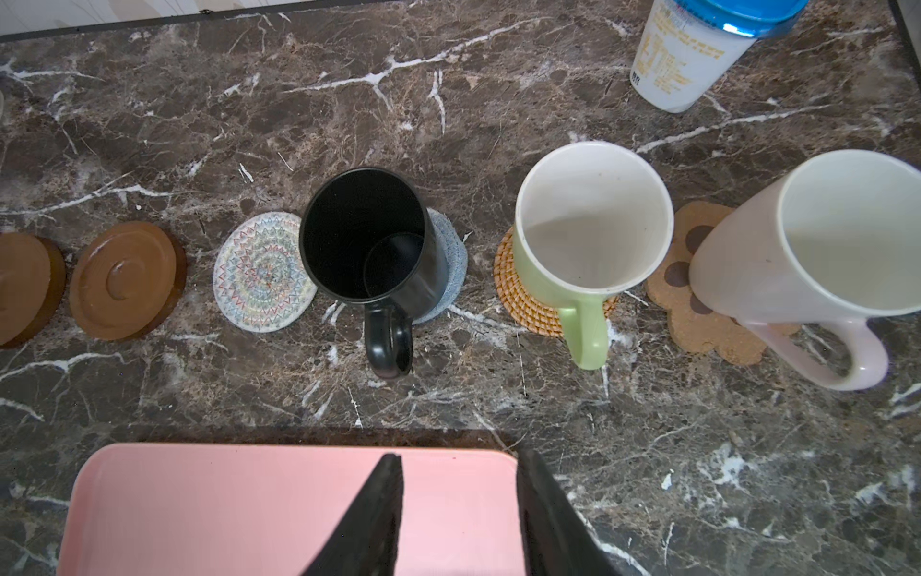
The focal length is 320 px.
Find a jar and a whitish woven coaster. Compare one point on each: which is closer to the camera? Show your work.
Jar: at (698, 50), depth ≈ 23.8 cm
Whitish woven coaster: at (261, 272), depth ≈ 30.0 cm
Depths: 23.8 < 30.0
Closer: jar
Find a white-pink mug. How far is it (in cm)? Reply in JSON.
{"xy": [822, 234], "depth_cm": 20.7}
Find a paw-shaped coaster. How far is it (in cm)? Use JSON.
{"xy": [683, 294], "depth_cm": 26.1}
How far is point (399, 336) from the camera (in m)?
0.249
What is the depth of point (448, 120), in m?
0.322
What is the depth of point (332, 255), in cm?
22.7
